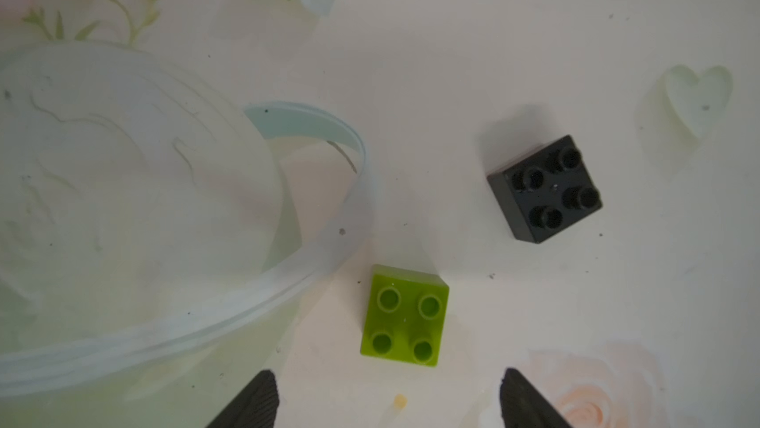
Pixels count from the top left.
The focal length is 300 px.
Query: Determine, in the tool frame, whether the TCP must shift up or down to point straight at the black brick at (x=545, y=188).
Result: Up
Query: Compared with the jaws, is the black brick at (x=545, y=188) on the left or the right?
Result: Right
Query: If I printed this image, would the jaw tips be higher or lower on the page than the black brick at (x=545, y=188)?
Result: Lower
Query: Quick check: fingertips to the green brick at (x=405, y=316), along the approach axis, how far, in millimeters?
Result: 32 mm
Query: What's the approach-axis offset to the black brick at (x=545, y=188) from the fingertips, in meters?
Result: 0.056 m
